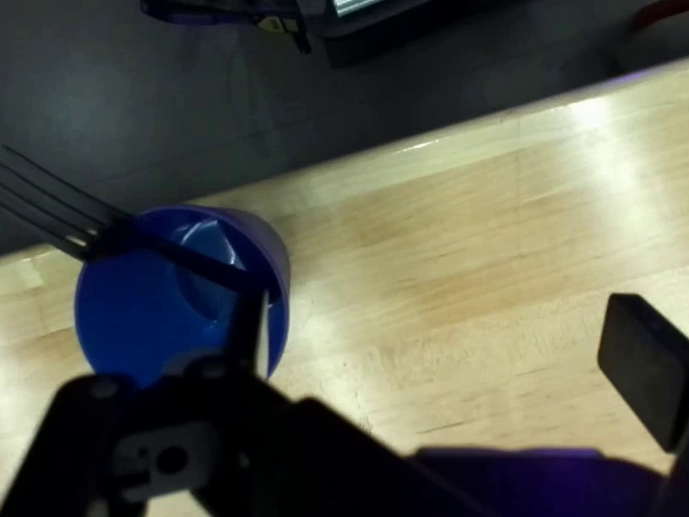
Between the spot at 47,85 and the spot at 553,234, the one that lies farther from the camera is the spot at 47,85.
The Euclidean distance from the spot at 496,68 to the spot at 47,85 measures 0.97 m.
Comparing the spot at 492,497 with the spot at 496,68, the nearer to the camera is the spot at 492,497.
